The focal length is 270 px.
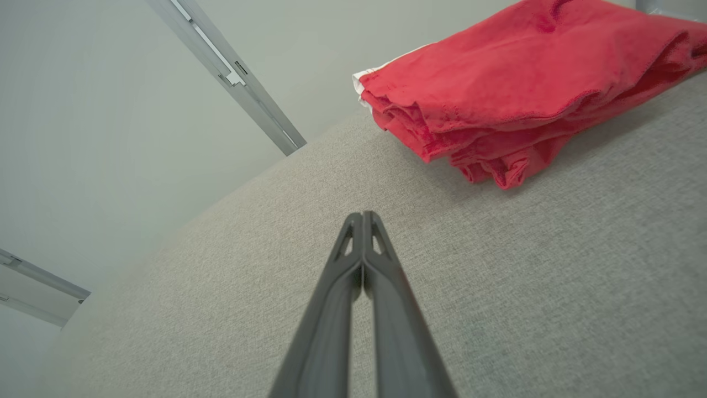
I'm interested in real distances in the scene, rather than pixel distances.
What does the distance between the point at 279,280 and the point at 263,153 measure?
1.779 feet

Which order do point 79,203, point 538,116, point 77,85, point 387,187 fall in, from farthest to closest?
point 79,203 > point 77,85 > point 387,187 > point 538,116

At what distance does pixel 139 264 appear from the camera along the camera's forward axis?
1.478 ft

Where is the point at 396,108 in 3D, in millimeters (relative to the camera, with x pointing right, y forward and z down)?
(32, 189, -63)

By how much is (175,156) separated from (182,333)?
1.786 ft

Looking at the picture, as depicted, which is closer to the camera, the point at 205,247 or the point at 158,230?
the point at 205,247

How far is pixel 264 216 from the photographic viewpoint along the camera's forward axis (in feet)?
1.07

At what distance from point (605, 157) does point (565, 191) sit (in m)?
0.04

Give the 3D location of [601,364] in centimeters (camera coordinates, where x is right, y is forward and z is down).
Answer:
(10.9, 11.1, 7.2)

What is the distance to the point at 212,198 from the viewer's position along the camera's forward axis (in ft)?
2.52

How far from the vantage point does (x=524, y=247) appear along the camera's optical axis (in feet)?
0.51

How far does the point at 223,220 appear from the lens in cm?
39.0

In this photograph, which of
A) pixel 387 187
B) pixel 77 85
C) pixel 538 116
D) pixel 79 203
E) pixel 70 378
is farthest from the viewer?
pixel 79 203

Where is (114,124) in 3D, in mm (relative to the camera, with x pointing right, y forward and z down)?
(-543, 600, -171)

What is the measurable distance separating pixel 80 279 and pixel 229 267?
1023 mm

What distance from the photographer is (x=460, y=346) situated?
5.64 inches

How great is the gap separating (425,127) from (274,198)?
0.23m

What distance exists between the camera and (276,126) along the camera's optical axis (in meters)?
0.68

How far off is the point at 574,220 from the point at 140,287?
20.02 inches

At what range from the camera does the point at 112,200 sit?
0.72 m

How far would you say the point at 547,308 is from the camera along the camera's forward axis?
0.439ft

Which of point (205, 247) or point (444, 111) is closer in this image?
point (444, 111)

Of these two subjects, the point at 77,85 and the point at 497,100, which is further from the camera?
the point at 77,85
